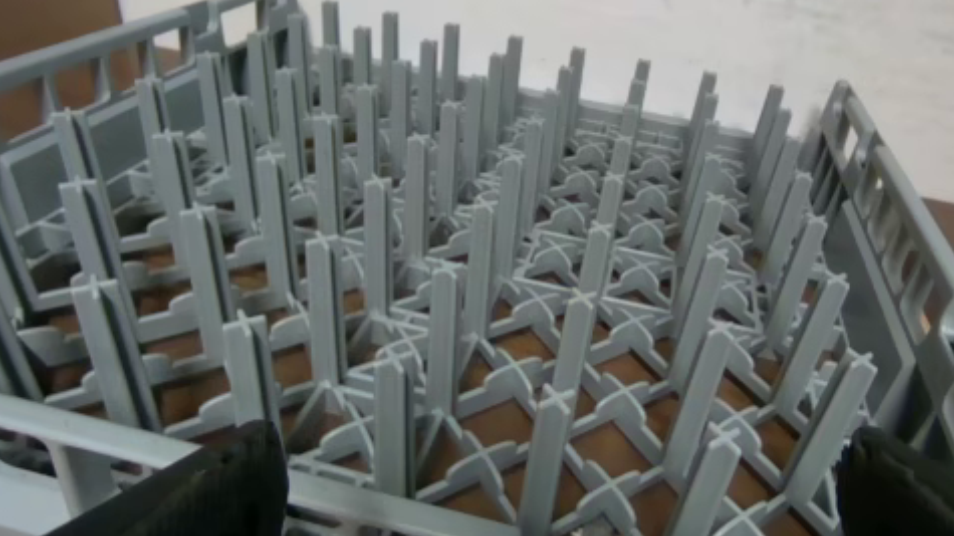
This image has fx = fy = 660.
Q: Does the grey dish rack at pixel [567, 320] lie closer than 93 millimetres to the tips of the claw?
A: nope
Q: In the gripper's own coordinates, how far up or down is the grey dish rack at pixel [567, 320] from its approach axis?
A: 78 millimetres down
